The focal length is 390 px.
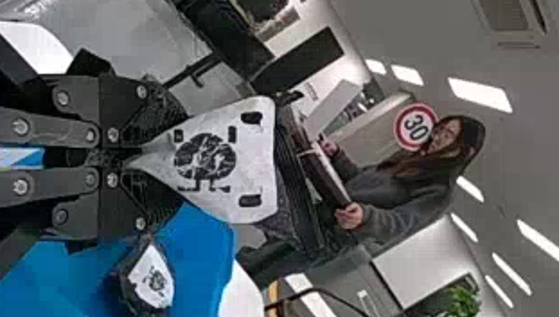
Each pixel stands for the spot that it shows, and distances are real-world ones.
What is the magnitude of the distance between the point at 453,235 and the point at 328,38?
449.3 cm

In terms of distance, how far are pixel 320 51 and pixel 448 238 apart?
4.37 metres

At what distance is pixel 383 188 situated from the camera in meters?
1.60

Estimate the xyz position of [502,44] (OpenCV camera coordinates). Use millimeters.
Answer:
(1938, -994, 3219)

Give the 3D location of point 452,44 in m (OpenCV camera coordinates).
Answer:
(1.856, -1.229, 4.034)

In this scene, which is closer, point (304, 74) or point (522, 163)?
point (522, 163)

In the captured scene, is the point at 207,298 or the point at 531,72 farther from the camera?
the point at 531,72

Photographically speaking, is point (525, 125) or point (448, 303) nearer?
point (525, 125)

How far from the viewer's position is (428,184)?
5.035 feet

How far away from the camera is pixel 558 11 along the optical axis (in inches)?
97.29

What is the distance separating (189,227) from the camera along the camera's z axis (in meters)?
0.57

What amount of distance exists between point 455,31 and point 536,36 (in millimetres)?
1134

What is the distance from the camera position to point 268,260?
4.802ft

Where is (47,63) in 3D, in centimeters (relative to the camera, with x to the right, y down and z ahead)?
(-32.8, -13.4, 57.7)

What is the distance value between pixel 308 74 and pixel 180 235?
6.97 m

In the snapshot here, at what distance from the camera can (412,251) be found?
741.2cm

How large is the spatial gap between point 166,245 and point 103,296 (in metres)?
0.17

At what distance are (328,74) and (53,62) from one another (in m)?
6.93

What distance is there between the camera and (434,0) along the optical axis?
389.4 centimetres

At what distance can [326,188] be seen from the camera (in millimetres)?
1309

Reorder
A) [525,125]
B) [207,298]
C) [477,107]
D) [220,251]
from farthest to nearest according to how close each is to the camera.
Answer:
[477,107]
[525,125]
[220,251]
[207,298]

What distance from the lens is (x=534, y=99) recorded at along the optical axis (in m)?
3.23

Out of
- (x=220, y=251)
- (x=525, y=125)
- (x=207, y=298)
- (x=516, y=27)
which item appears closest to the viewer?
(x=207, y=298)
